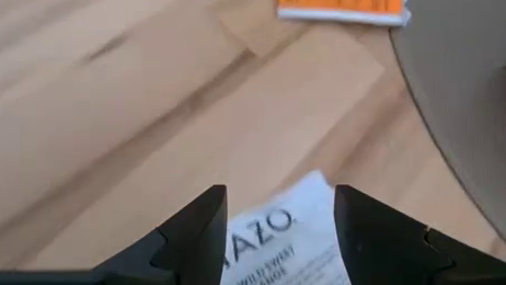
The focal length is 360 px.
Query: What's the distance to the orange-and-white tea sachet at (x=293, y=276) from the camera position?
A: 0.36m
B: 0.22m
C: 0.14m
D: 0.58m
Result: C
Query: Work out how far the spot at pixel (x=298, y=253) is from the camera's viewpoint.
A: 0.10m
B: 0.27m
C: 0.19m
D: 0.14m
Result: D
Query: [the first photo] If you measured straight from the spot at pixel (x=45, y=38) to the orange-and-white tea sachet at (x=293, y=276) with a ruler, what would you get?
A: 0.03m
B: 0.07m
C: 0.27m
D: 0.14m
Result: D
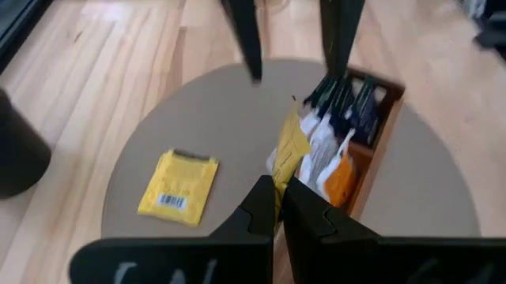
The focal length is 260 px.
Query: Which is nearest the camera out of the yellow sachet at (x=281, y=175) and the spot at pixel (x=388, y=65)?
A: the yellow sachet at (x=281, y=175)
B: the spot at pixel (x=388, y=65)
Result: A
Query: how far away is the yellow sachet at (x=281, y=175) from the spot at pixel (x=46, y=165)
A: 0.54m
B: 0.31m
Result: B
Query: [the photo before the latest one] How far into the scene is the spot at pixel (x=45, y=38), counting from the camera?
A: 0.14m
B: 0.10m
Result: A
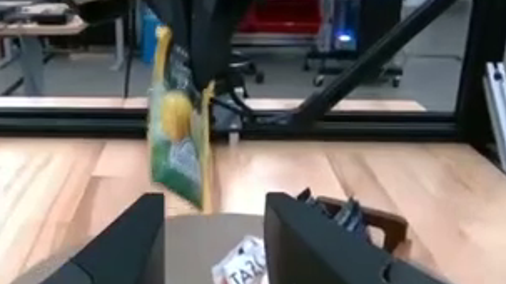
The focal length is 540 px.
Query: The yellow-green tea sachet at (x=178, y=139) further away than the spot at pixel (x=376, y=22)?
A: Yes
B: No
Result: B
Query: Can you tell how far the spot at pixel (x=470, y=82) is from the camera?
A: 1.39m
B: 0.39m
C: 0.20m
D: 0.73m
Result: D
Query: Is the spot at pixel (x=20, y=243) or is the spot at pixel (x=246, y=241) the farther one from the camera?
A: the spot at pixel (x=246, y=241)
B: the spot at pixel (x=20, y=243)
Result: B
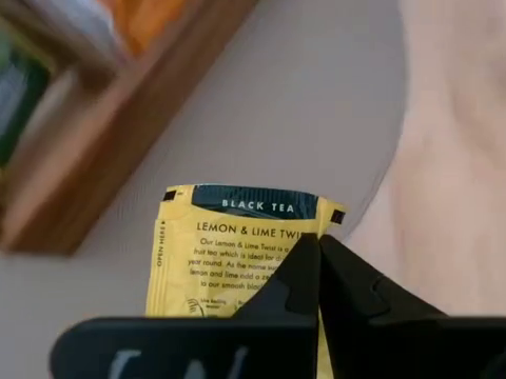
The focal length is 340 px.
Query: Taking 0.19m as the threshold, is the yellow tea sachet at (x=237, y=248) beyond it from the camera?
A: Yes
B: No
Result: B
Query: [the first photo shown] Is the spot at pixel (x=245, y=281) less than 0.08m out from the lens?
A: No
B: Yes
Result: A
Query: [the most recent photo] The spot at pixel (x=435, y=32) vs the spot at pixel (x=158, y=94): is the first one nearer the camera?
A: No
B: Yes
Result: A
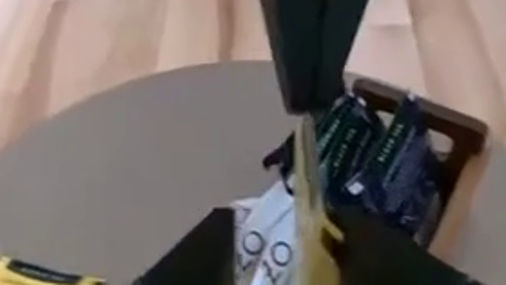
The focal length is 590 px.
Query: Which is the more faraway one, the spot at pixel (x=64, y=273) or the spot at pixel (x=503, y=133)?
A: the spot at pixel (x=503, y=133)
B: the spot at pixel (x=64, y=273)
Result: A
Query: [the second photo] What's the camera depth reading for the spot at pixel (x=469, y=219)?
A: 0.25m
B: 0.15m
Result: A
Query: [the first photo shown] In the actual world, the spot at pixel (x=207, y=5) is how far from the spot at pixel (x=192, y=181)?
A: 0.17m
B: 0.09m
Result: B
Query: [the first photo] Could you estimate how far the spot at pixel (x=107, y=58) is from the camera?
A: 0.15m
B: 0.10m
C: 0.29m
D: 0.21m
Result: A
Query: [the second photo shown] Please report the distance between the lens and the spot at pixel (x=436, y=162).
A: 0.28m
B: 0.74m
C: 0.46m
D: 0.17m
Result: A
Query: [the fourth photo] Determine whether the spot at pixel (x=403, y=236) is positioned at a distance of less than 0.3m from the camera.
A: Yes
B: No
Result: A
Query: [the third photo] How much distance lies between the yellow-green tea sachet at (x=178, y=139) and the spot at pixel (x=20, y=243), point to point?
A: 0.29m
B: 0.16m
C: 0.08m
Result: A
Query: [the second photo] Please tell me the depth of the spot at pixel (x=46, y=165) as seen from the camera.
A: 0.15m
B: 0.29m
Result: B
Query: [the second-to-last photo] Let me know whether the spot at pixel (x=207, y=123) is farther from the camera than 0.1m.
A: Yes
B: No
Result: A
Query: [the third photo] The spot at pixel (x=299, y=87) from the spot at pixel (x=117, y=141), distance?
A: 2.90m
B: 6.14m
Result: A
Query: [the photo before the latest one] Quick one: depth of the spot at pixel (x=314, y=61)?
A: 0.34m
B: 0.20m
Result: B
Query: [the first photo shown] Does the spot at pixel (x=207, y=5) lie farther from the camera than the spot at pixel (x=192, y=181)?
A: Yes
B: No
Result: A
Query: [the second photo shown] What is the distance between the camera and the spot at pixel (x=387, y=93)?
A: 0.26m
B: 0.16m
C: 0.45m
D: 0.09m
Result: A
